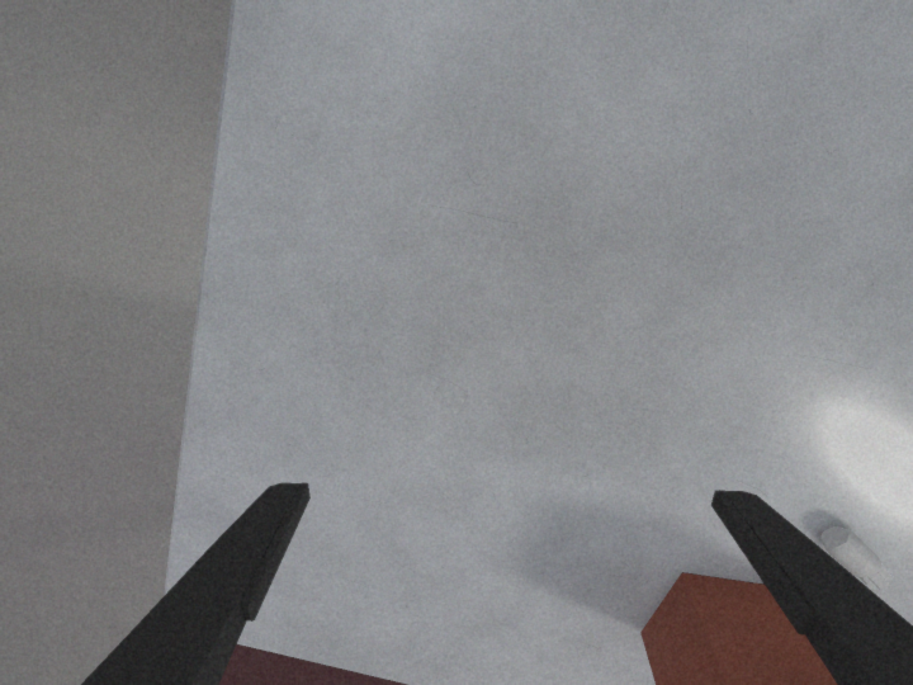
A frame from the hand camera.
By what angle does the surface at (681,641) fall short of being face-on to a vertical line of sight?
90 deg

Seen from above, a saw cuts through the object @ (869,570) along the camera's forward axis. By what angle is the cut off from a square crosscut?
42 deg

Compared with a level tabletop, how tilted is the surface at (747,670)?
90 deg

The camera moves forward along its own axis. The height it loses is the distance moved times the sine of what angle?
60 deg

